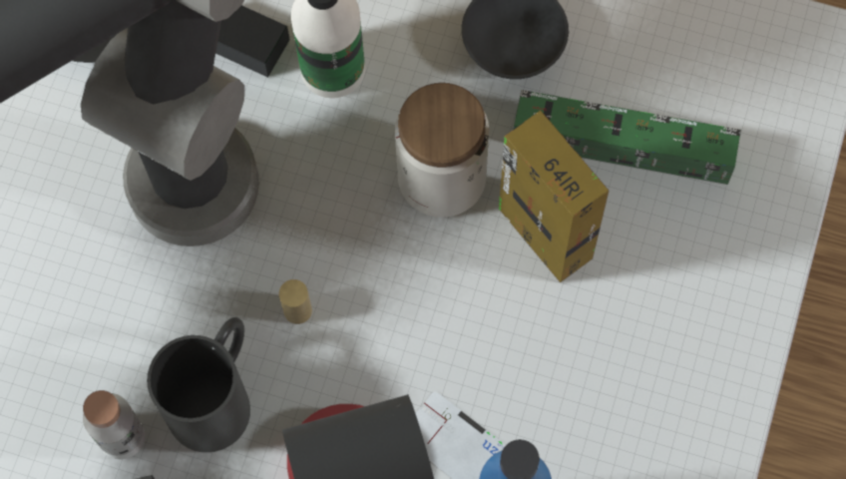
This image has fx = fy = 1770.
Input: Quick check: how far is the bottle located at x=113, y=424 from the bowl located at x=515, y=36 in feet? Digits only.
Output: 1.8
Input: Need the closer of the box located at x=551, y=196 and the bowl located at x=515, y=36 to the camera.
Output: box
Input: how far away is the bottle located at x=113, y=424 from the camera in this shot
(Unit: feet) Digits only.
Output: 5.0
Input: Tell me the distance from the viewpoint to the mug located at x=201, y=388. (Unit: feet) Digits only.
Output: 5.3
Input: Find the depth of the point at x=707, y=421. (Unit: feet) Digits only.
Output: 5.2
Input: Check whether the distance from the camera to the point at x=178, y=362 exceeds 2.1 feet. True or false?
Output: True.
